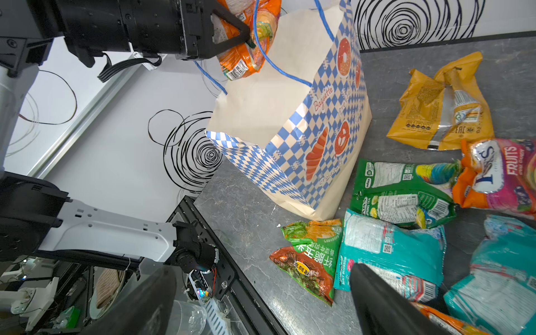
**How much more forward travel do the fingers need to be level with the orange snack packet at <246, 59> in millimeters? Roughly is fine. Answer in JSON.**
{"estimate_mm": 258}

**Is the orange snack packet at <246, 59> within 50mm of the gripper's line of approach? Answer in JSON.**
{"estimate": false}

**Distance, please: fingertips to the paper bag at <292, 127>. Give it in millimeters. Roughly is fine. Answer in JSON.**
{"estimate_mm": 166}

